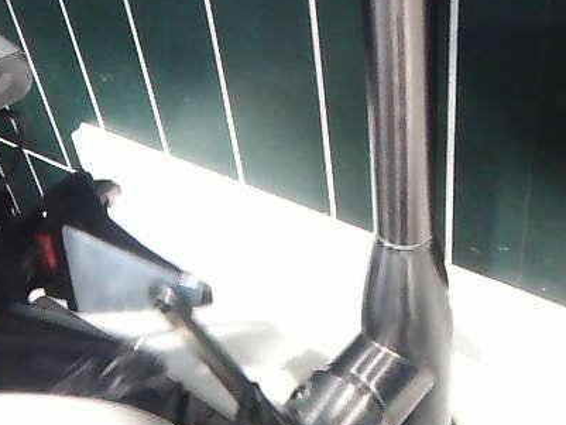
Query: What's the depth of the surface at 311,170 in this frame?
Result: 15.4 inches
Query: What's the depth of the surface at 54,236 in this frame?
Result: 10.3 inches
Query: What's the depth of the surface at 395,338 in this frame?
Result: 10.7 inches
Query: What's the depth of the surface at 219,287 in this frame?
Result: 17.9 inches
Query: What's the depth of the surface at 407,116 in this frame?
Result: 8.3 inches
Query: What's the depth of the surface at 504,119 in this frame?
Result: 11.3 inches
